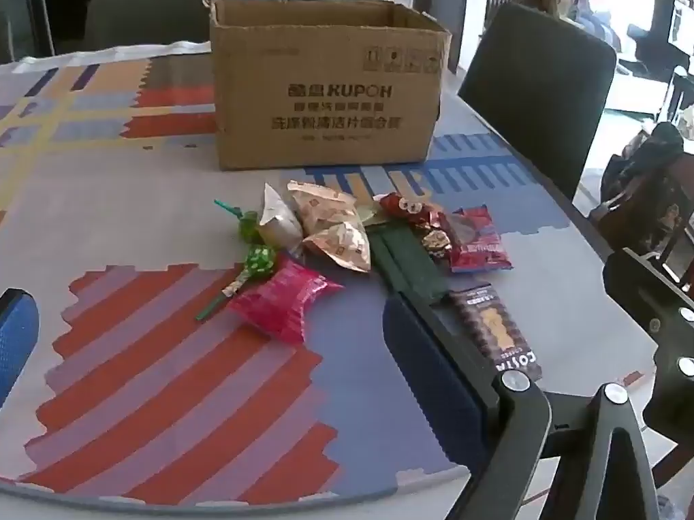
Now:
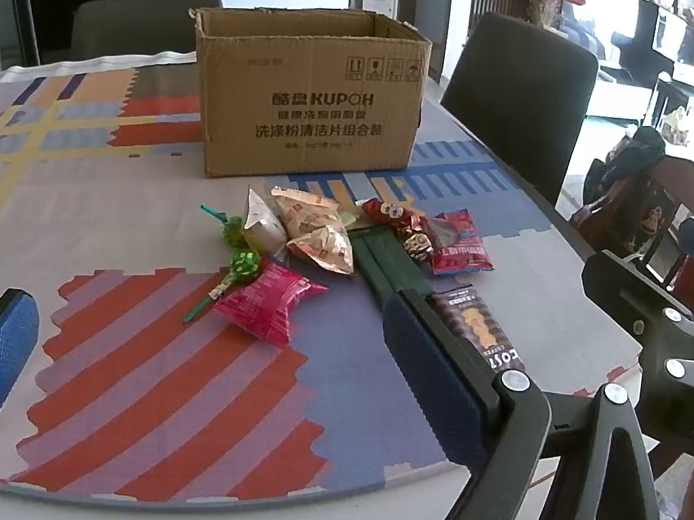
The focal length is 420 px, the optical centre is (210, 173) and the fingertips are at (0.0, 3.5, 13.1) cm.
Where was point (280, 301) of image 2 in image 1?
[295, 300]
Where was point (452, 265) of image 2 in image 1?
[470, 263]
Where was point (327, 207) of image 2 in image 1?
[345, 202]
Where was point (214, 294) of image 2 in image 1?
[228, 291]
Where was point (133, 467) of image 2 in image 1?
[142, 469]
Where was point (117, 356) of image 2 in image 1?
[128, 355]
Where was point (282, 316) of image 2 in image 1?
[297, 315]
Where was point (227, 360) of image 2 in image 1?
[240, 360]
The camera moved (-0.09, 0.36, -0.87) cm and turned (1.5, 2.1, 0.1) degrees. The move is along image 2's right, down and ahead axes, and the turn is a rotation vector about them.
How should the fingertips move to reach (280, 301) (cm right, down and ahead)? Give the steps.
Match in image 1: (295, 300)
Lens distortion: small
With the camera's turn undone = (295, 300) rotated by (-1.5, -2.1, -0.1) degrees = (280, 311)
Shift in y = 311 - 301 = 10 px
Pixels from centre = 311 - 173 = 138 px
Depth = (focal length * move down - pixels from centre * move ahead) / shift = (420 * 0.36 - 138 * (-0.87)) / 10 = (151.2 - (-120.06)) / 10 = 271.26 / 10 = 27.1 cm
Right of the camera ≈ 4.8 cm
Down from the camera ≈ 8.6 cm
Offset = (right, down, depth) - fingertips = (4.8, 8.6, 27.1) - (0.0, 3.5, 13.1) = (4.8, 5.1, 14.0) cm
Between the fingers? no
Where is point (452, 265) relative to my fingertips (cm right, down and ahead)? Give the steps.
Match in image 1: (470, 263)
Lens distortion: too large to triangulate
Depth by eye ≈ 30.0 cm
Right of the camera ≈ 20.1 cm
Down from the camera ≈ 7.6 cm
Offset = (right, down, depth) - fingertips = (20.1, 7.6, 30.0) - (0.0, 3.5, 13.1) = (20.1, 4.1, 16.9) cm
Between the fingers? no
